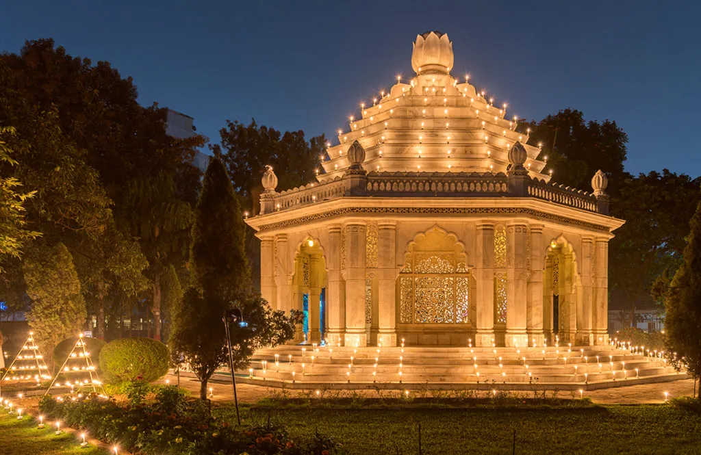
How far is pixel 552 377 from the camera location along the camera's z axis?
18359mm

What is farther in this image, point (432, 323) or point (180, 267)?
point (180, 267)

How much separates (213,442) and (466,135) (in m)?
15.8

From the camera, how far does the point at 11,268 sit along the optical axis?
26406 mm

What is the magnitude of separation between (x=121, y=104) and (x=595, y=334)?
68.8 ft

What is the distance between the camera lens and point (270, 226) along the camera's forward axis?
23500 mm

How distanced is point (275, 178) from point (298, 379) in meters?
8.23

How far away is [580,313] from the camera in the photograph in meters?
23.4

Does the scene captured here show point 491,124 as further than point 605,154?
No

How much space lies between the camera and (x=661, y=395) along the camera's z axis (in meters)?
17.5

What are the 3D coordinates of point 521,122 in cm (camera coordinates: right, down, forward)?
(996, -611, 4297)

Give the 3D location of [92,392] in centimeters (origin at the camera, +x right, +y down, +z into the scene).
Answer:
(-505, 323, 1443)

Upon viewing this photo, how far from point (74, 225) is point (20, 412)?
14.1 meters

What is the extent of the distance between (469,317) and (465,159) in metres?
5.16

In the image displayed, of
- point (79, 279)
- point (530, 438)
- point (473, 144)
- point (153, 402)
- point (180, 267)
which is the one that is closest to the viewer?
point (530, 438)

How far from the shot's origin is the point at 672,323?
1580 centimetres

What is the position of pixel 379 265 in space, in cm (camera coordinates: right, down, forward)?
(80, 106, 2034)

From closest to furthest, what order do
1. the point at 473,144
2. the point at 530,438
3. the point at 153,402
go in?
the point at 530,438, the point at 153,402, the point at 473,144

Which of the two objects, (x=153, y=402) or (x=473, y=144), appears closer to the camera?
(x=153, y=402)

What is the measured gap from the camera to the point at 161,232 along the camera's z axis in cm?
3161

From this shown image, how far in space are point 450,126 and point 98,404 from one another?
14.3 metres

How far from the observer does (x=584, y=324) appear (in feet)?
76.0

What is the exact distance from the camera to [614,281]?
39.2 metres
